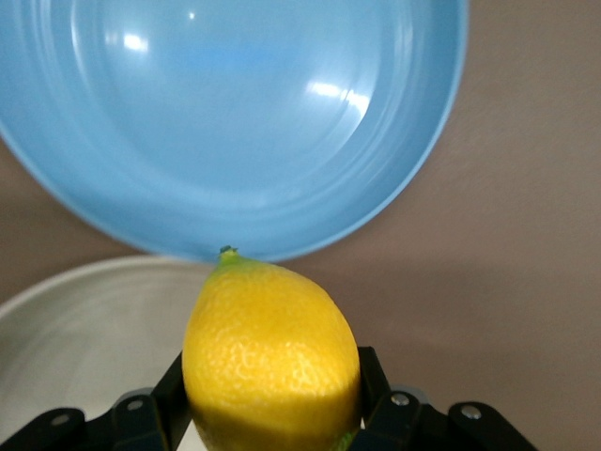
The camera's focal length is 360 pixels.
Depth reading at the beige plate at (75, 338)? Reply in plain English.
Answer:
The distance between the lens and the beige plate at (75, 338) is 16.8 cm.
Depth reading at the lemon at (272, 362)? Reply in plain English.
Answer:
The distance between the lens and the lemon at (272, 362) is 11.3 cm.
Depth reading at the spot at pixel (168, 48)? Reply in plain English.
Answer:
The distance between the lens and the spot at pixel (168, 48) is 15.8 cm.
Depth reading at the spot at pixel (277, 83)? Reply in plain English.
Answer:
The distance between the lens and the spot at pixel (277, 83) is 16.3 cm.
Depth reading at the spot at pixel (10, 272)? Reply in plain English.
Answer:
The distance between the lens and the spot at pixel (10, 272) is 16.8 cm.
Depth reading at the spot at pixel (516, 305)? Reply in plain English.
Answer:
The distance between the lens and the spot at pixel (516, 305) is 20.7 cm.
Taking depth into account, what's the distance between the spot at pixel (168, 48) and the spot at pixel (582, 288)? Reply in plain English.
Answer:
Taking depth into account, the spot at pixel (168, 48) and the spot at pixel (582, 288) are 25.7 cm apart.
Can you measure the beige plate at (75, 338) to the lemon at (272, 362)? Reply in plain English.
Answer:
The lemon at (272, 362) lies at a distance from the beige plate at (75, 338) of about 11.2 cm.
